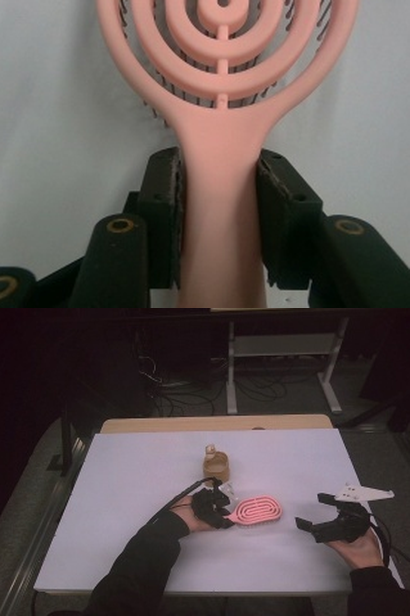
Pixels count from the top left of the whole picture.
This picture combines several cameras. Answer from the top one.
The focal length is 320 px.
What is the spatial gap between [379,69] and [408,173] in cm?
4.3

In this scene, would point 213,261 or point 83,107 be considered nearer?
point 213,261

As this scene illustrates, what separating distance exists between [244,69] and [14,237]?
3.72 inches

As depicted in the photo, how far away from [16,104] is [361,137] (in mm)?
130

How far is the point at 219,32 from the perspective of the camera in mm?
84

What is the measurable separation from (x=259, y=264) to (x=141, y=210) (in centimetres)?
3.3

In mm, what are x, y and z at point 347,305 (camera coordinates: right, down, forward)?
(23, 25, 54)

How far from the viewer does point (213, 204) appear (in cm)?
7.8

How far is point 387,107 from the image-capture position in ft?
0.421

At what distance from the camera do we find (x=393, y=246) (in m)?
0.118

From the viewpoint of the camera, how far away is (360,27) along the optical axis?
134mm

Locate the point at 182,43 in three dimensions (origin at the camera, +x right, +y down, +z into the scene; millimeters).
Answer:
(-6, -29, 83)

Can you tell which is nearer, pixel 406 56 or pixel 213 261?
pixel 213 261

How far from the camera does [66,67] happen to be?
120 millimetres

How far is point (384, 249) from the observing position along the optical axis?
61 mm

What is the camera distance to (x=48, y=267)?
0.106 meters

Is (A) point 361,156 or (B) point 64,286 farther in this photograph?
(A) point 361,156
